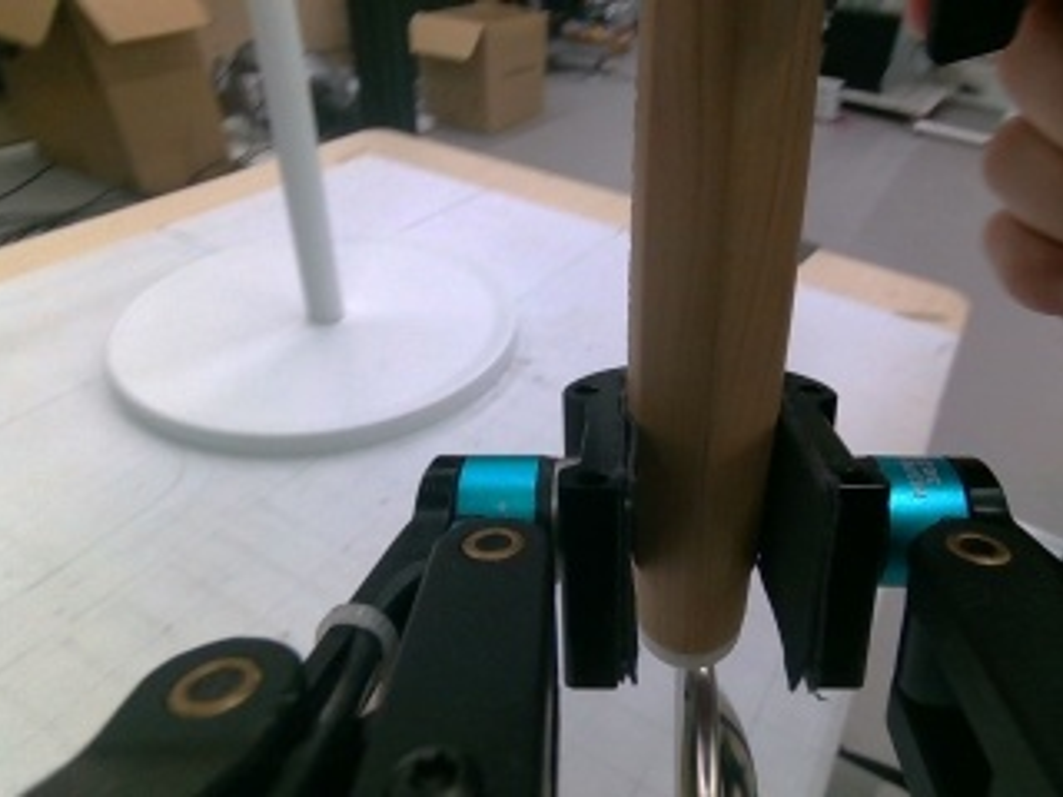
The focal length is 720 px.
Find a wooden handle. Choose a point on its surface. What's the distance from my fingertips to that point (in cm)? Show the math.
Where the fingertips would meet: at (686, 446), depth ~ 11.4 cm
Wooden handle: at (729, 51), depth ~ 7.2 cm
Ahead = object depth - fingertip depth = 7.2 - 11.4 = -4.2 cm
Right of the fingertips ~ 0.1 cm
Down from the fingertips ~ -4.2 cm
Straight-line distance = sqrt(ahead**2 + right**2 + down**2) = sqrt((-4.2)**2 + 0.1**2 + (-4.2)**2) = 5.9 cm
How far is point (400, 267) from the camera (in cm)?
45.1
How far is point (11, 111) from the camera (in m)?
2.15
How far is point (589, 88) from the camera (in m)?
3.29
